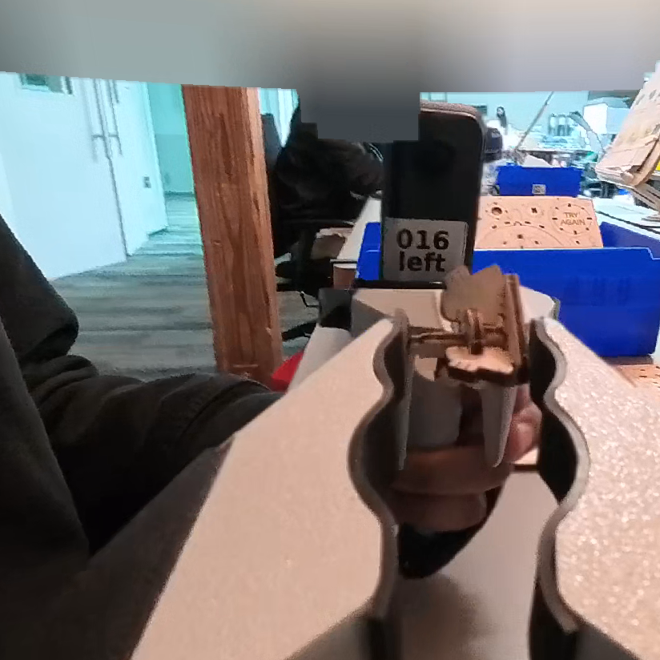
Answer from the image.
point (198,142) to point (455,631) depth separation: 1.75 meters
point (635,142) to point (545,434) depth separation: 1.18 meters
point (96,267) to point (342,181) depth separation: 2.77 meters
point (637,506) z-depth: 0.08 meters
line length point (637,506) to point (342,181): 2.35 meters
straight-line distance point (635,142) to point (96,267): 4.44 meters
